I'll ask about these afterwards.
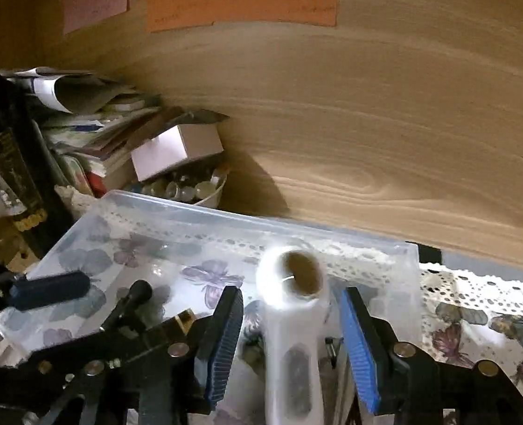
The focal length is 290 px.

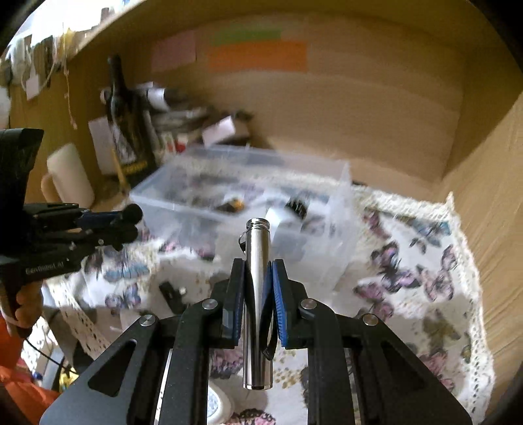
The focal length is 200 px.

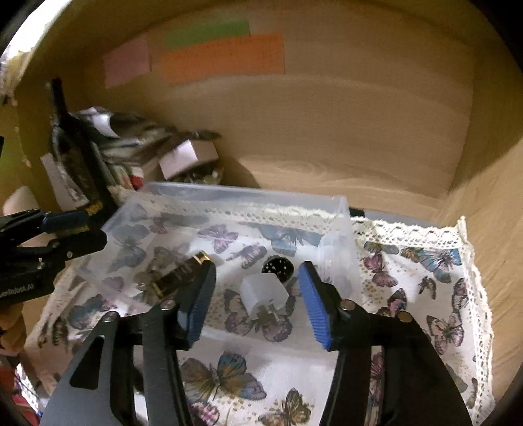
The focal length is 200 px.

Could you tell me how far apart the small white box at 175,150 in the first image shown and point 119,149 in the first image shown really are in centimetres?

About 6.9 cm apart.

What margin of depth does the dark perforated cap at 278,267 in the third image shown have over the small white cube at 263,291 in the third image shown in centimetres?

The gap is 2.9 cm.

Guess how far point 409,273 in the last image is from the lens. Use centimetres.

Depth: 19.8 cm.

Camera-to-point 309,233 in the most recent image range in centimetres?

It's roughly 26.5 cm from the lens.

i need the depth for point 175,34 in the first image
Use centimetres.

Close to 25.9 cm.

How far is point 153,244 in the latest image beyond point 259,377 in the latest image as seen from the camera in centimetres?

Around 12.6 cm, I think.

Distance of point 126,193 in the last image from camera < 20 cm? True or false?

False

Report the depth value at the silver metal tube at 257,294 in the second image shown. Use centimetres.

Maybe 9.9 cm.

